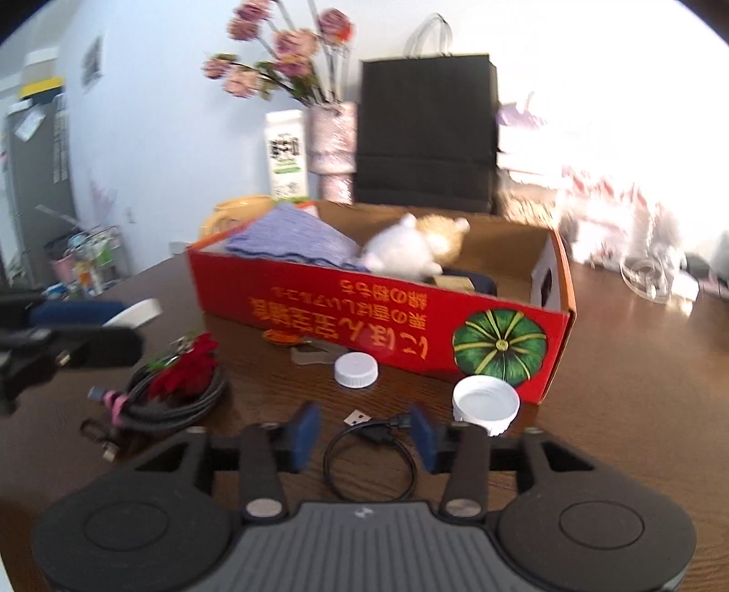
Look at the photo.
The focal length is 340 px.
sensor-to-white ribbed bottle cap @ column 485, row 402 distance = 18.9 cm
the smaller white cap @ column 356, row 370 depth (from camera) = 22.9 cm
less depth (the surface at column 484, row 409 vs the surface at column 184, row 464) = the surface at column 184, row 464
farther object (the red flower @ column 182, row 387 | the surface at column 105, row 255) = the surface at column 105, row 255
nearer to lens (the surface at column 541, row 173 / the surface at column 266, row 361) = the surface at column 266, row 361
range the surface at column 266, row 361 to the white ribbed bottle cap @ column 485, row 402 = 16.2 cm
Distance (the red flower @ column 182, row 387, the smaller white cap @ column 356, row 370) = 11.8 cm
